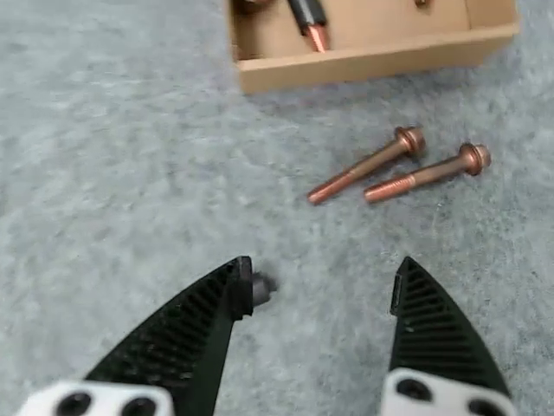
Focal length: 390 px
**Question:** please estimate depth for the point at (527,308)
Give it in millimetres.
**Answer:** Approximately 233 mm.

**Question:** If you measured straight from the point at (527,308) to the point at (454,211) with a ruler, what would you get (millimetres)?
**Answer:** That's roughly 71 mm.

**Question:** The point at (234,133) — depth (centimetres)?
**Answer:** Approximately 24.1 cm.

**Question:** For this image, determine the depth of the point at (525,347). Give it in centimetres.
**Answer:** Approximately 23.2 cm.

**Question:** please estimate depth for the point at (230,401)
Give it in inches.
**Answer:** That's 9.1 in.

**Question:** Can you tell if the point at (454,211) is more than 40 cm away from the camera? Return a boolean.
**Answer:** False

